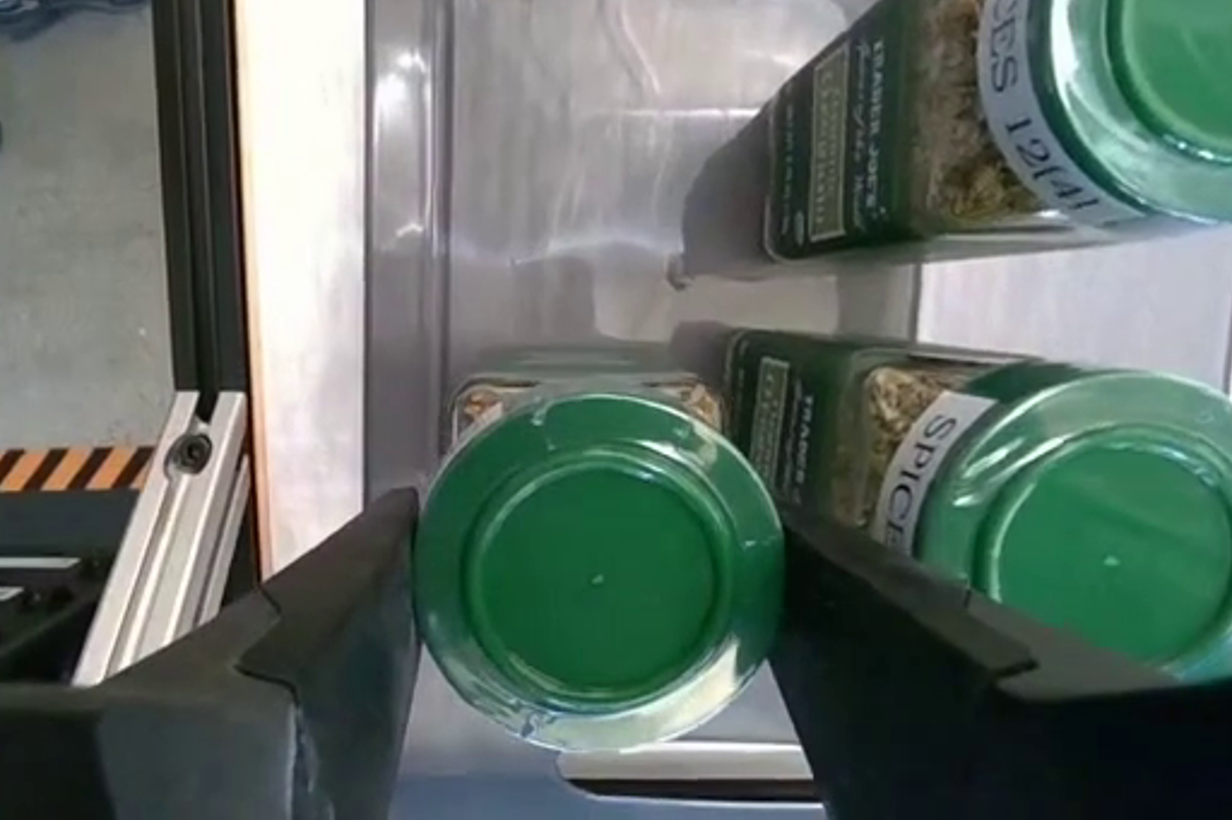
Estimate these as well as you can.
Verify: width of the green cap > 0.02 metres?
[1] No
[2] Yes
2
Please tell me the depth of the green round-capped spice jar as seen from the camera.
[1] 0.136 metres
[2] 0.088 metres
2
